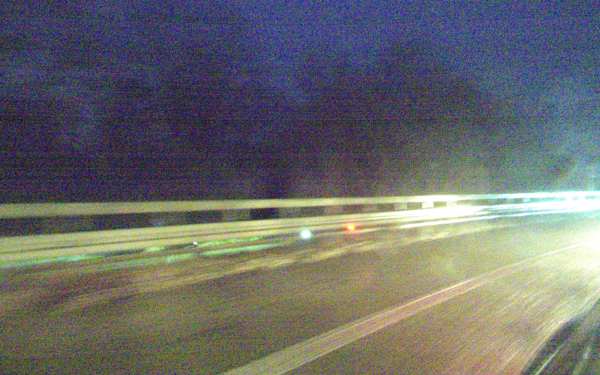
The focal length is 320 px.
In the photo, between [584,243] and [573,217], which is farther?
[573,217]

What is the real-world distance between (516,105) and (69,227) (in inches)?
1931

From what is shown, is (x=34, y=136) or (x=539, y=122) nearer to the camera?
(x=34, y=136)

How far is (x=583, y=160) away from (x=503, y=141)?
16.8 m

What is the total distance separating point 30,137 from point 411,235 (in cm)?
1779

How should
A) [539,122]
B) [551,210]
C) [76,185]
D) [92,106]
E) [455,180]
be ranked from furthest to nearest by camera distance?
1. [76,185]
2. [539,122]
3. [551,210]
4. [455,180]
5. [92,106]

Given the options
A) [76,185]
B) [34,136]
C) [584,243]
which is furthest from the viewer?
[76,185]

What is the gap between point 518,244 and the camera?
784 centimetres

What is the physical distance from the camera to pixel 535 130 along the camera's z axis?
37126 mm

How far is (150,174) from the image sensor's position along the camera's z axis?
17493 mm

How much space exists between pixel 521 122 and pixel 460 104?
3805 centimetres

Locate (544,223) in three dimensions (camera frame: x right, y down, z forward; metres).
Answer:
(8.95, 1.27, 11.77)

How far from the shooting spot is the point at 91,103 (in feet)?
29.8

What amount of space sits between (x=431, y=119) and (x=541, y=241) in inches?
350

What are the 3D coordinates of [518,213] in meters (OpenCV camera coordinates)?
(8.89, 1.01, 13.08)

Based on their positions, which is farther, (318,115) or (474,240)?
(318,115)

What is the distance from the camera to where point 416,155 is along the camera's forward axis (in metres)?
17.2

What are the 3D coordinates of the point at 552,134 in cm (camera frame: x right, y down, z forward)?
(3206, -646, 4061)

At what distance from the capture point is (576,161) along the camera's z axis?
47403 millimetres

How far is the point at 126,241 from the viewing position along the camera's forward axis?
112 feet

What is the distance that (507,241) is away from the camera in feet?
26.9

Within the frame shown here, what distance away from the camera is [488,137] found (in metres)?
46.4

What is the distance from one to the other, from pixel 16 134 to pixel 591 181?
29.3 meters
